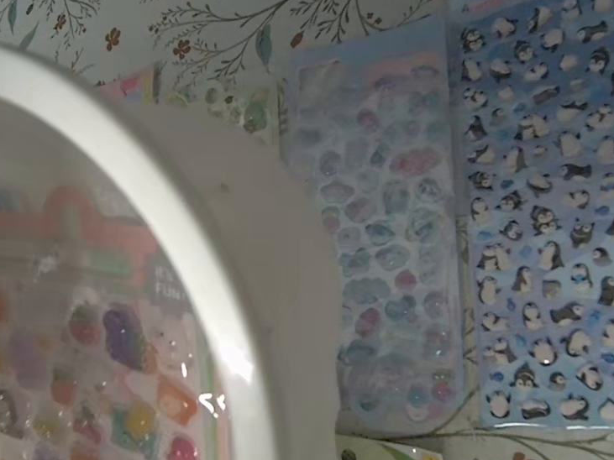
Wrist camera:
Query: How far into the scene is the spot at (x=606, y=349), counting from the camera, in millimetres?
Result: Roughly 246 millimetres.
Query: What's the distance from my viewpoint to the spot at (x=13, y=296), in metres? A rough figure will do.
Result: 0.15 metres.
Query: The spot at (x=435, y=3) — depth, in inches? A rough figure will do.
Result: Looks like 12 inches.
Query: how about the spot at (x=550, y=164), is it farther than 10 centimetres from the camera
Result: yes
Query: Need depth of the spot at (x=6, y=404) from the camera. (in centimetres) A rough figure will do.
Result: Depth: 16 centimetres.
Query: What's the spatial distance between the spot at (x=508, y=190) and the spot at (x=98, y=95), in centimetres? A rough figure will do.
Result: It comes to 24 centimetres.
